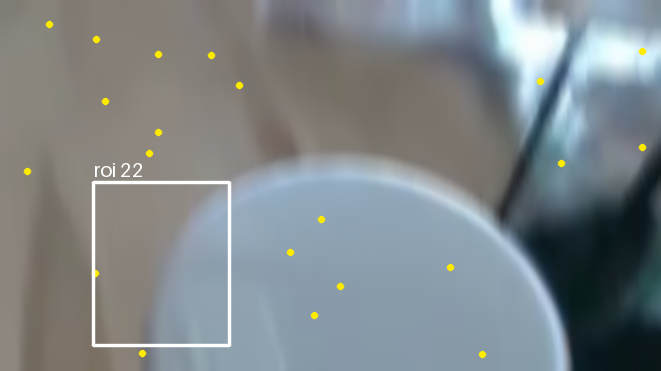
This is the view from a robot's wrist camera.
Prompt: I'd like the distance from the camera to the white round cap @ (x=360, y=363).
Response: Somewhere near 0.054 meters.

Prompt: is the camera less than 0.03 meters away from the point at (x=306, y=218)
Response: no

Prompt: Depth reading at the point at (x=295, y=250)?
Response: Estimated at 0.061 meters.

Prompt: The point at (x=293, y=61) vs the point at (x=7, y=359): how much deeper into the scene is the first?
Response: Approximately 0.123 meters.

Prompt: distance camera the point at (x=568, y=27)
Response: 0.373 meters.

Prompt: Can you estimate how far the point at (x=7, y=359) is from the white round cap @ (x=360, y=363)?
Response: Somewhere around 0.203 meters.

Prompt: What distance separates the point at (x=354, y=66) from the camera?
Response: I'd estimate 0.342 meters.

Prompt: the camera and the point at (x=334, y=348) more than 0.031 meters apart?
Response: yes

